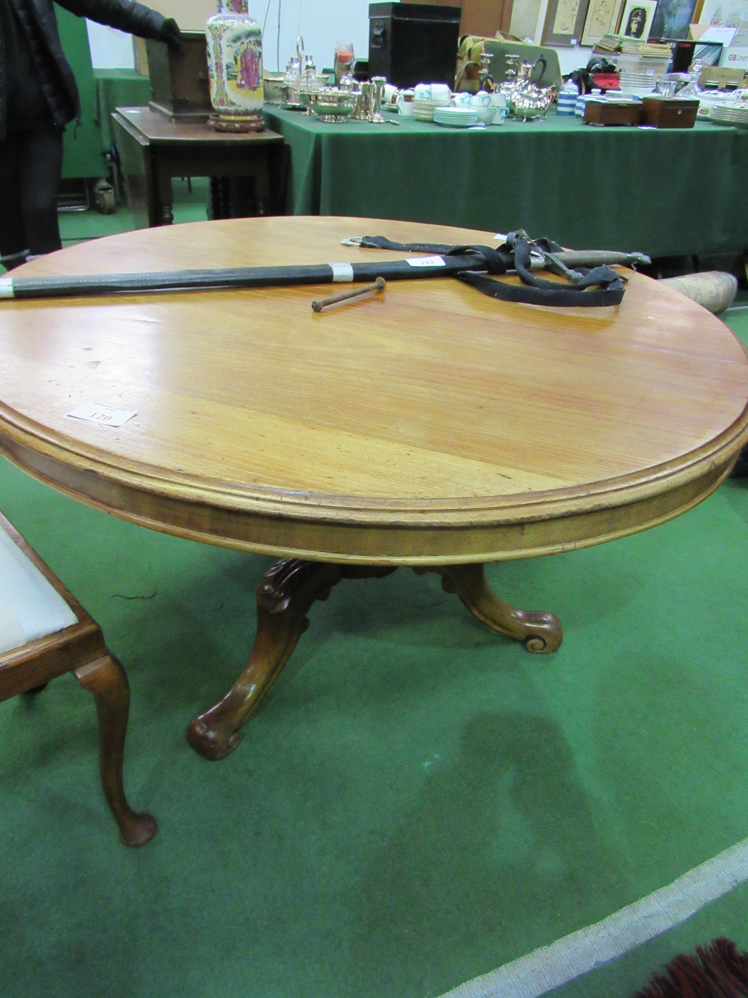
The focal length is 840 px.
Query: real length of the canvas bag in metres? Number only.
Result: 0.41
Query: Roughly how far is the wooden side table @ (x=192, y=158) from the black sword knot strap @ (x=523, y=264) in the actual scene in metres? Number only.
Result: 1.36
Query: Could you estimate how far the black sword knot strap @ (x=523, y=264) is from the camera in metres? Number only.
Result: 1.62
